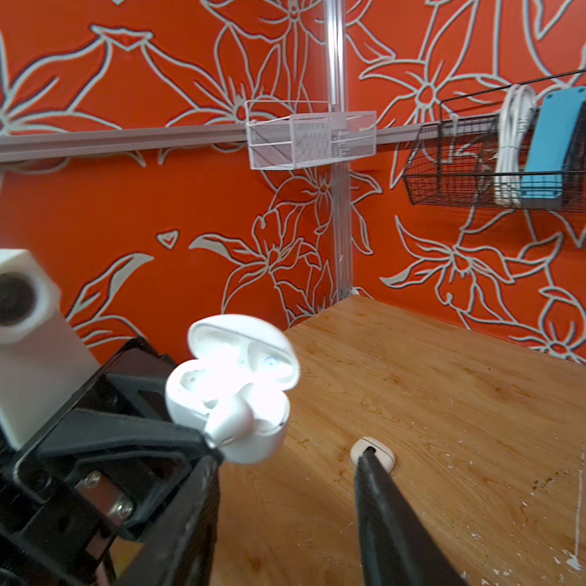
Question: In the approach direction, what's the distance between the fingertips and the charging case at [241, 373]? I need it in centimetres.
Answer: 4.0 cm.

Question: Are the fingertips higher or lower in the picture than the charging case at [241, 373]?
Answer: Lower.

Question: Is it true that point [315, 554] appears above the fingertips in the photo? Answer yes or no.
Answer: No.

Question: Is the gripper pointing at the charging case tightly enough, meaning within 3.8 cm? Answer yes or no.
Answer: Yes.

